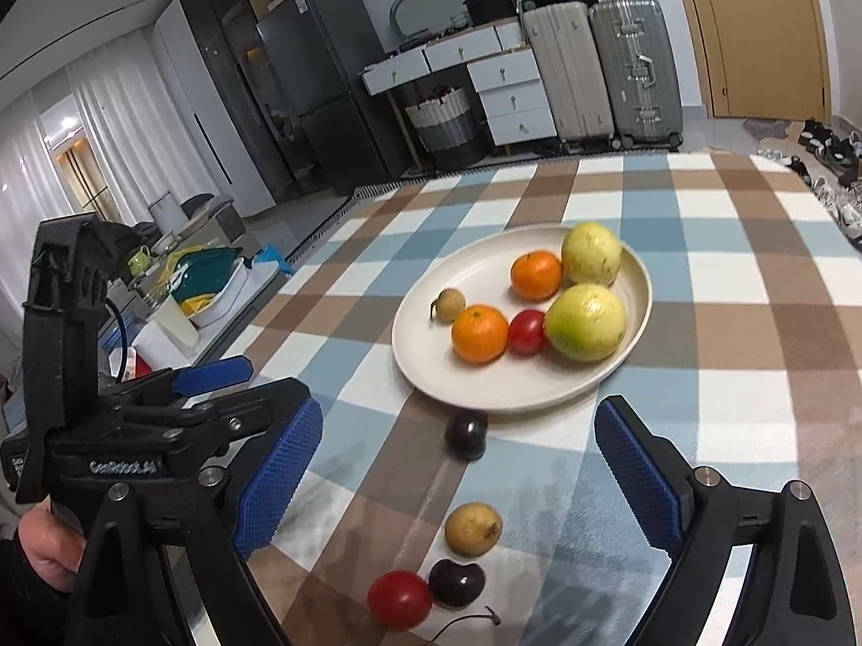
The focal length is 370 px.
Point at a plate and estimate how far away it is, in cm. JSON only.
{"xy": [513, 383], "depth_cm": 24.2}
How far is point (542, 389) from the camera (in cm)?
22.9
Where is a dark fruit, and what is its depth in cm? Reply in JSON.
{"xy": [457, 585], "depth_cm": 13.5}
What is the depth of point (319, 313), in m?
0.406
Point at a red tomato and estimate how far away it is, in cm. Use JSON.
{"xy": [527, 337], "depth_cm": 24.2}
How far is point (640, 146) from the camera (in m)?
1.511
